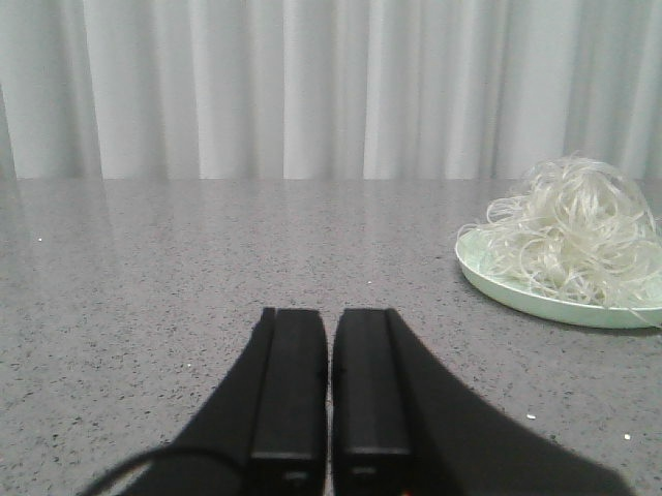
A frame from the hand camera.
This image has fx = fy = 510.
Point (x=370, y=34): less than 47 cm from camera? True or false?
false
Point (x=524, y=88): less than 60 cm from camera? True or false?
false
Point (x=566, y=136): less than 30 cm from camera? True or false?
false
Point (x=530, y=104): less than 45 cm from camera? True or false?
false
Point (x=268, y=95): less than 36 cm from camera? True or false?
false
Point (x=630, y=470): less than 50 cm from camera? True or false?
true
